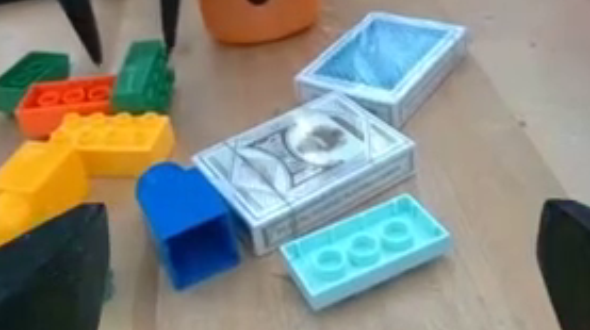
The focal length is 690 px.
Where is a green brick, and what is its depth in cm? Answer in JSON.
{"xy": [43, 64], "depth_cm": 45.0}
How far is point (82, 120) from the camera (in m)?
0.387
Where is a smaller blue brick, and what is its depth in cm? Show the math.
Position in the image: (388, 241)
Edge pixels: (295, 280), (434, 220)
Apparent span = sqrt((434 - 295)^2 + (280 - 220)^2) = 151 px
Real span ≈ 6.6 cm
Depth = focal length * real span / apparent span = 690 * 6.6 / 151 = 30.2 cm
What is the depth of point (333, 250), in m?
0.286
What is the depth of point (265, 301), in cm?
28.6
